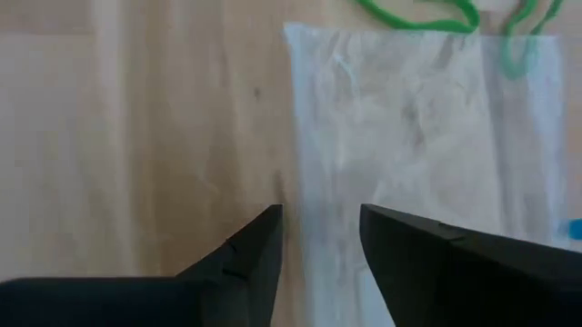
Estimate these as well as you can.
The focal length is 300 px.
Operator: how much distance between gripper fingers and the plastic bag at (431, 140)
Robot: 2.8 in
